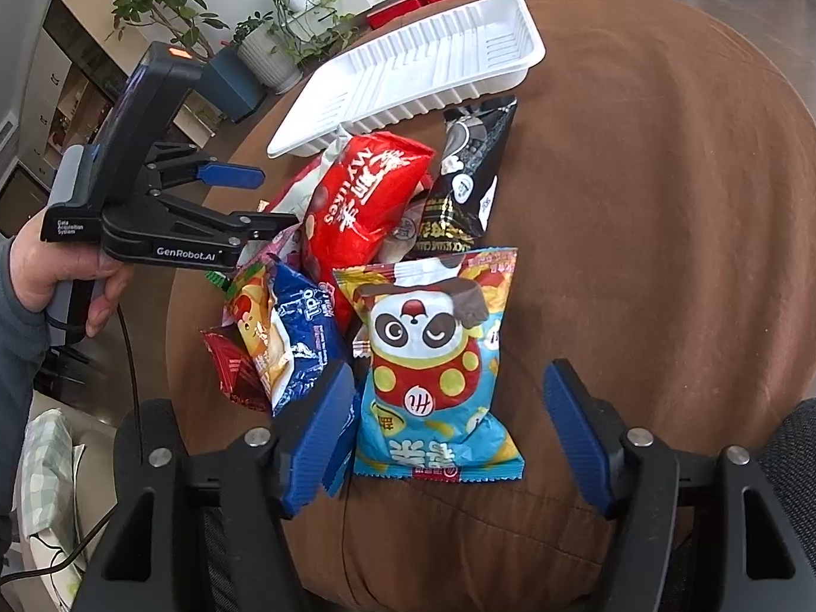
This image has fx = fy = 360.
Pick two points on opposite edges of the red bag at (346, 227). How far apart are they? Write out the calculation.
True size ≈ 9.3 cm
Endpoints: (318, 283), (393, 135)
Apparent size = √((393 - 318)² + (283 - 135)²) = 166 px
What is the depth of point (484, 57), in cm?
31.0
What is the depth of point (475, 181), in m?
0.187
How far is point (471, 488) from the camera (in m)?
0.135
